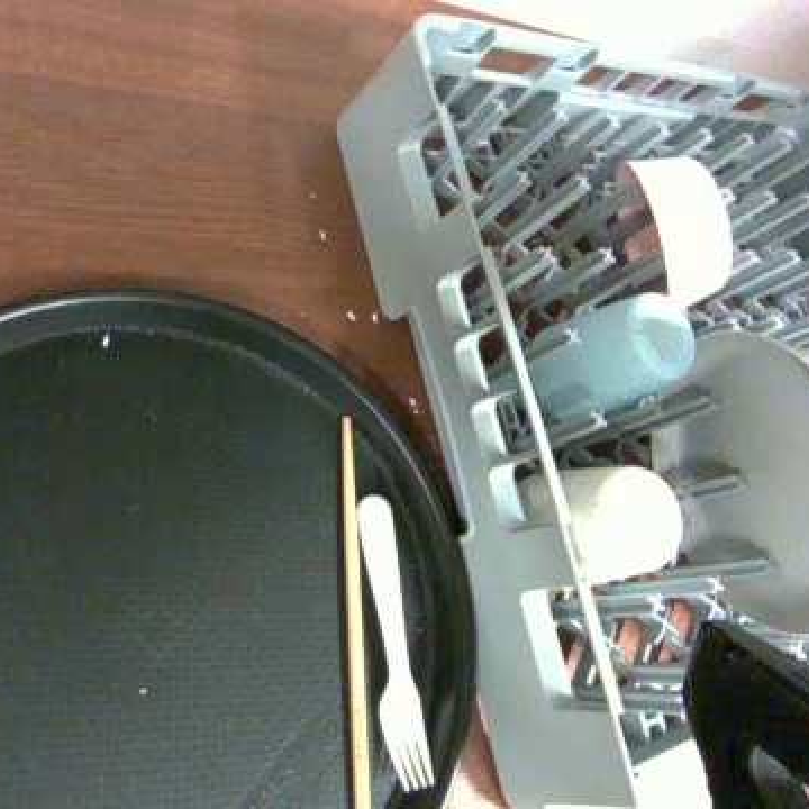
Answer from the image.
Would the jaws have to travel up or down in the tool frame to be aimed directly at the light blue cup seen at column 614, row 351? Down
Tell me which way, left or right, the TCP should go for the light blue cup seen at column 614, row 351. Right
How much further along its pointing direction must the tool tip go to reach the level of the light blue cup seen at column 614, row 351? About 347mm
